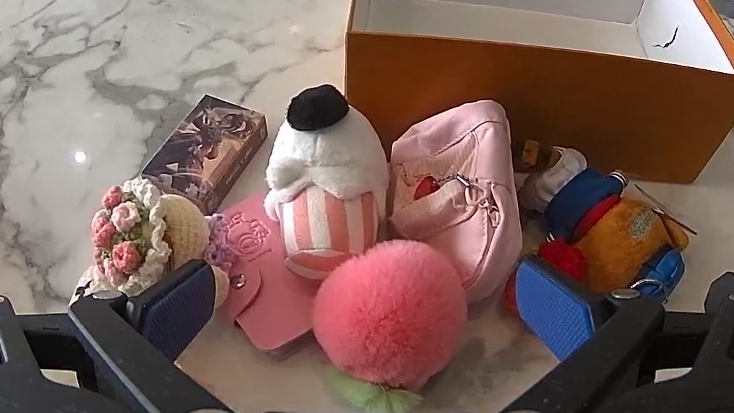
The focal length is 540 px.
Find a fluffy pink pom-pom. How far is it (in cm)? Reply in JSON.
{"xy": [389, 310], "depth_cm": 24.7}
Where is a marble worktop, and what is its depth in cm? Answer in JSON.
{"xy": [113, 32], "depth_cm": 49.8}
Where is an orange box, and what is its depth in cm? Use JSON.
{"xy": [539, 105], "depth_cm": 34.2}
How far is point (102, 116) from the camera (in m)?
0.42
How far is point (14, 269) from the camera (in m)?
0.32
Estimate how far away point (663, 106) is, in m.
0.33
